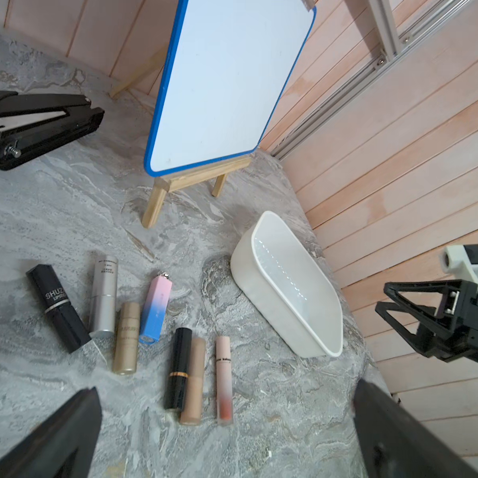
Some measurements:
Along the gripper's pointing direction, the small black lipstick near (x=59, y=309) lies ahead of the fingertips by 117 mm.
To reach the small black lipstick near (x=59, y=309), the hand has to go left.
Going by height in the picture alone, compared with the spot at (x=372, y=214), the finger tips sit lower.
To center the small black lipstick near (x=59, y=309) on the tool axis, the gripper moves 141 mm left and 60 mm down.
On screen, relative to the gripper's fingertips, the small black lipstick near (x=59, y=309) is higher.
